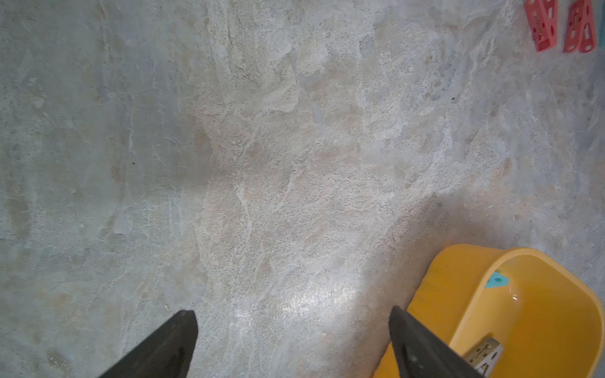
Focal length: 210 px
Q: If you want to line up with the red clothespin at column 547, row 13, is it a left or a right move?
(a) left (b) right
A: b
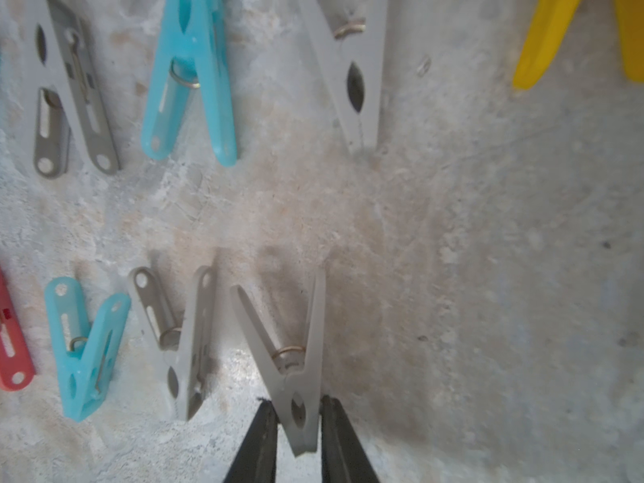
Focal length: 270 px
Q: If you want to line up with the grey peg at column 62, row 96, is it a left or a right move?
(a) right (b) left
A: b
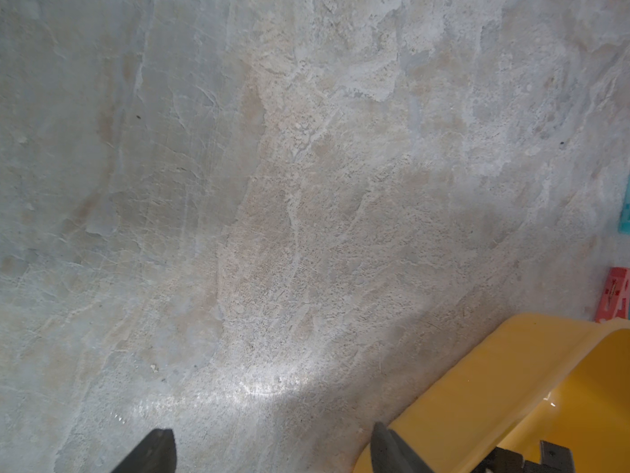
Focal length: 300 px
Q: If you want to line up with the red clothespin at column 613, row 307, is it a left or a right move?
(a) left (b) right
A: b
